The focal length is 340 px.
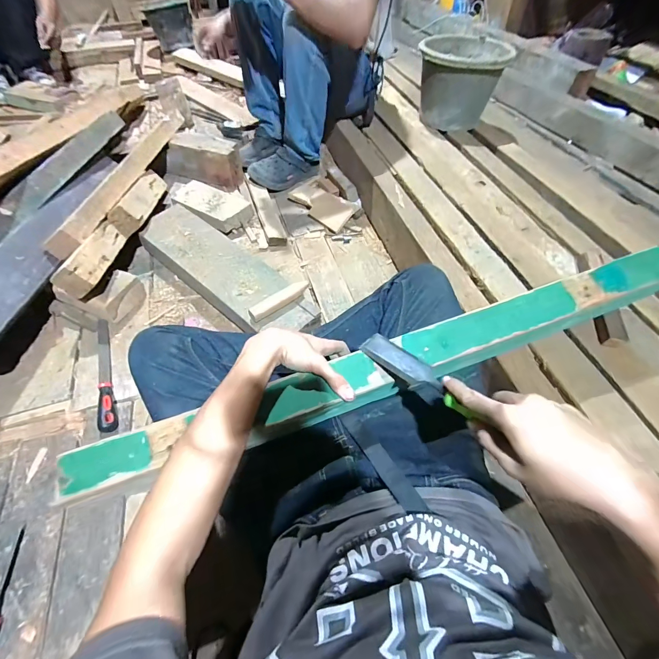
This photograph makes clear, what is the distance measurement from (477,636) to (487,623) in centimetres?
1.3

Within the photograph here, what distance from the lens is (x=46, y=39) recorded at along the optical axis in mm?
1534

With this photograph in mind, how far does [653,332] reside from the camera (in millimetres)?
631

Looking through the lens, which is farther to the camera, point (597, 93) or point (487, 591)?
point (597, 93)

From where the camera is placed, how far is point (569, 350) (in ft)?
2.02

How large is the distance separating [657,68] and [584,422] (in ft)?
8.27

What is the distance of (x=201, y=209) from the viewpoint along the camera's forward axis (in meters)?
1.00

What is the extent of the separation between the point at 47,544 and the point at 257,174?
1074 millimetres

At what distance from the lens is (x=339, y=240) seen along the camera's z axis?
100.7 centimetres

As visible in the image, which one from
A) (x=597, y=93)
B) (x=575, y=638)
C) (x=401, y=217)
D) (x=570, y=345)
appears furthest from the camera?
(x=597, y=93)

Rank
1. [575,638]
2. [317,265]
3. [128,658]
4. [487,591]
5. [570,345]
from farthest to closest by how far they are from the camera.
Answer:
[317,265] → [570,345] → [575,638] → [487,591] → [128,658]

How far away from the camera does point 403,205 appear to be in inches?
34.80

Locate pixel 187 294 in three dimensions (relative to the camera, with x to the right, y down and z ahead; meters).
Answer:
(-0.373, -0.092, 0.884)

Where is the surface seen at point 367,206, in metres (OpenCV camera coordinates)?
(0.120, -0.387, 1.056)

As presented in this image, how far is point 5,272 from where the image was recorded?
721 millimetres

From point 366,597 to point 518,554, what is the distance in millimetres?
201

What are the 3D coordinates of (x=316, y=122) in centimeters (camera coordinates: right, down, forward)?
(-4.0, -66.3, 107.7)

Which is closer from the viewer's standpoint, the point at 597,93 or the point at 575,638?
the point at 575,638

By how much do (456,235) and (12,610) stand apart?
106.8 centimetres

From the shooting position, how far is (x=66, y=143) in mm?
916

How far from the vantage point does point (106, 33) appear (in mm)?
2015

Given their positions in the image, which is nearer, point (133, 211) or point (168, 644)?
point (168, 644)

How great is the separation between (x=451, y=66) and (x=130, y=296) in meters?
1.17
